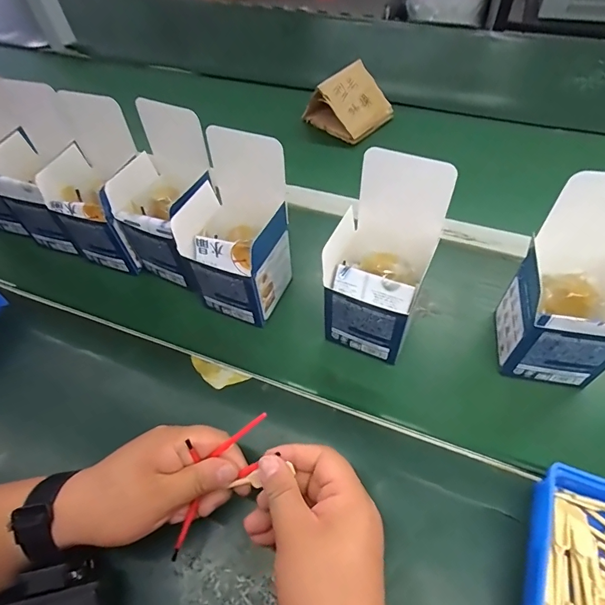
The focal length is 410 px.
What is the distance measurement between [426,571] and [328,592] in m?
0.13

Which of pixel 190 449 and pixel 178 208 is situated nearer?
pixel 190 449

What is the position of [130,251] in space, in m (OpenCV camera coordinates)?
(-0.207, -0.061, 0.490)

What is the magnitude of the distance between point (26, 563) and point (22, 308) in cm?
28.5

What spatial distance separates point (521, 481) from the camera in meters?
0.35

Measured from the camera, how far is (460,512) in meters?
0.34

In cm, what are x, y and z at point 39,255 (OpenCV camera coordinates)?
(-36.5, -6.5, 56.6)

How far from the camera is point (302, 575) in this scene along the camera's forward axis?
0.24 m

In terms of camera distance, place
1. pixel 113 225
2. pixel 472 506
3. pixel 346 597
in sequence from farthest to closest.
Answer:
pixel 113 225
pixel 472 506
pixel 346 597

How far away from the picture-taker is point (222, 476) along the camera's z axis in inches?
12.18

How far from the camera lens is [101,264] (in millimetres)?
524

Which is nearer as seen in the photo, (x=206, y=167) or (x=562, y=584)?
(x=562, y=584)

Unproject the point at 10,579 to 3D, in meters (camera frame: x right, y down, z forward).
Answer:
(-0.204, 0.193, 0.285)

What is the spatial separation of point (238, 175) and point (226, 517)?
12.52 inches

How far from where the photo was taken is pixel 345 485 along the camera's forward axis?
274mm

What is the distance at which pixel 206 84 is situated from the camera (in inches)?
29.81

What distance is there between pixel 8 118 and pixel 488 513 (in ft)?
2.34

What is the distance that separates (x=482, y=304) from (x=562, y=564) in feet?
0.83

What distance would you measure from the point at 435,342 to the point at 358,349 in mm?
86

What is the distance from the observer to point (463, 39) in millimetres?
835

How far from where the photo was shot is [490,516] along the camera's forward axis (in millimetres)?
339

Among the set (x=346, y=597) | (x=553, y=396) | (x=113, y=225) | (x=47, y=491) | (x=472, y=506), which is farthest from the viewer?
(x=113, y=225)

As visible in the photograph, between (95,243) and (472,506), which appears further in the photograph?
(95,243)
